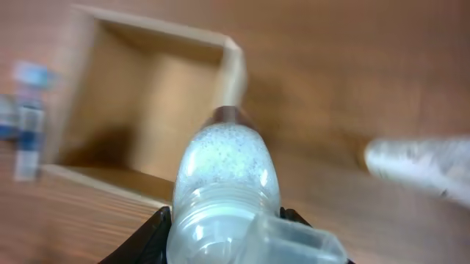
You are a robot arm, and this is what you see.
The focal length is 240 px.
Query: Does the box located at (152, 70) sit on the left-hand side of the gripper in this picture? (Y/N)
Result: Y
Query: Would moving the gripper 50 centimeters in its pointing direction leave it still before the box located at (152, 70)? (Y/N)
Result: N
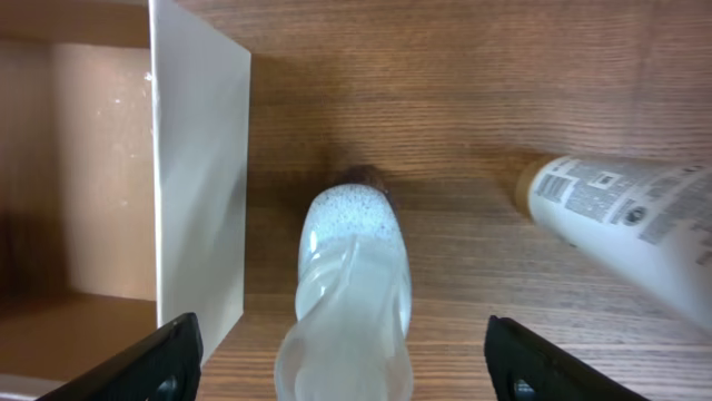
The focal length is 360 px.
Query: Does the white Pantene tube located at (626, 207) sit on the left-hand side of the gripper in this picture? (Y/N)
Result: N
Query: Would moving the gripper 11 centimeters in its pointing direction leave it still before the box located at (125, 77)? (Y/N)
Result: Y
